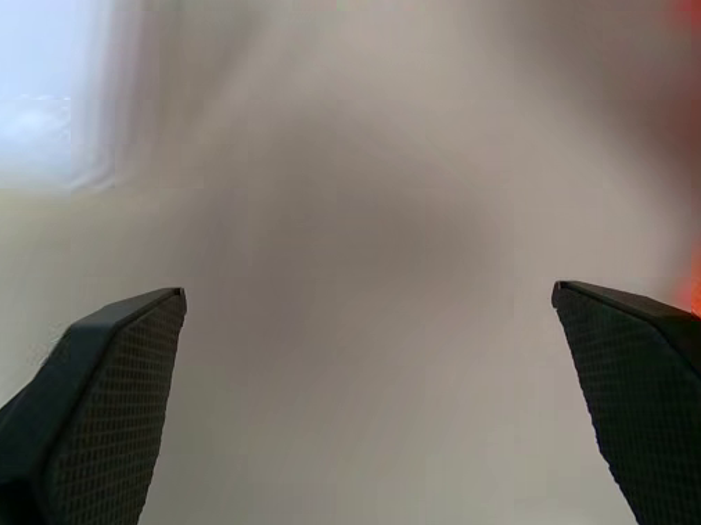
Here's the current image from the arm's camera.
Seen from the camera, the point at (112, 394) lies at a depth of 6.7 cm.
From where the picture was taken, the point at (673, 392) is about 6.9 cm away.
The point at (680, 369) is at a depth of 6.8 cm.
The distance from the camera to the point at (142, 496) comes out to 7.6 cm.
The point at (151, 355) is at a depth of 8.3 cm.
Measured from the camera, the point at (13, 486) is 5.3 cm away.
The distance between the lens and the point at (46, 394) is 6.1 cm.
